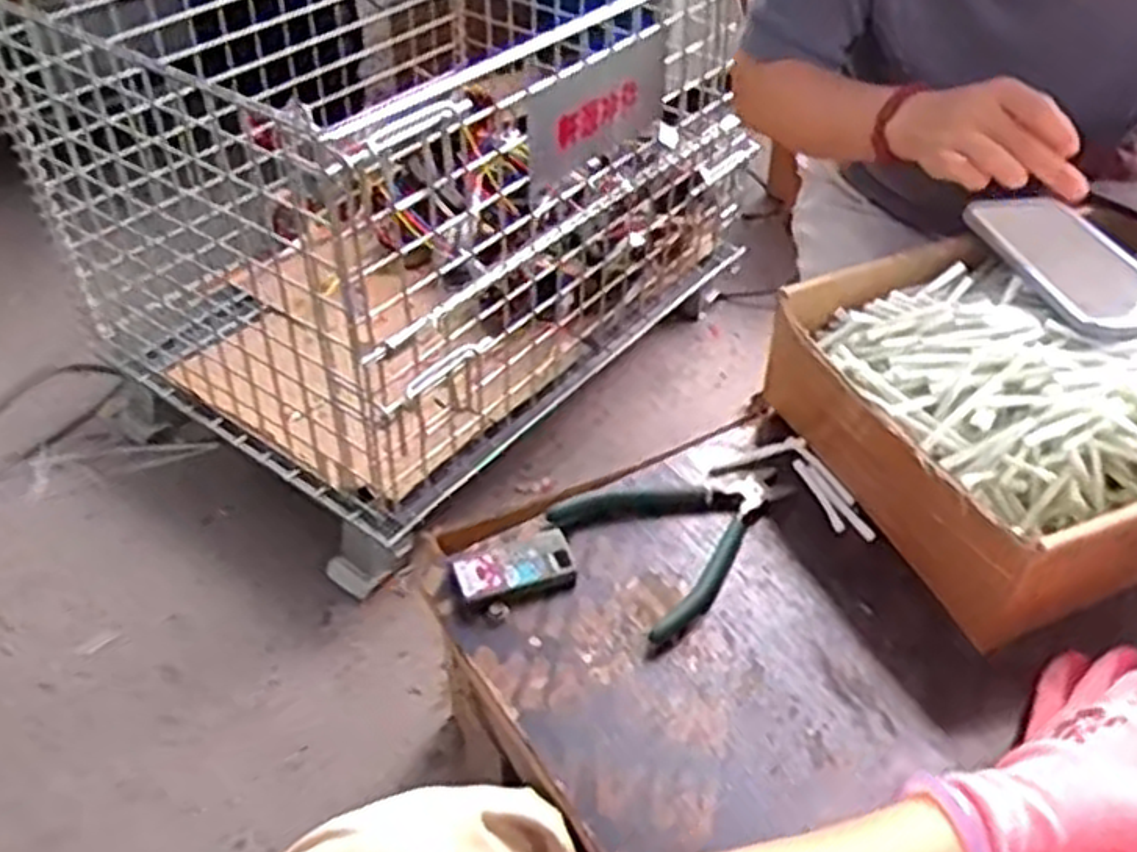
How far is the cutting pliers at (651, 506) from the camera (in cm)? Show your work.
Edge pixels: (546, 519), (773, 497)
Actual size across the view ≈ 13.9 cm
Size in pixels = sqrt((773 - 546)^2 + (519 - 497)^2) = 228 px
Focal length ≈ 1050 px
Depth = focal length * actual size / size in pixels = 1050 * 13.9 / 228 = 64.0 cm
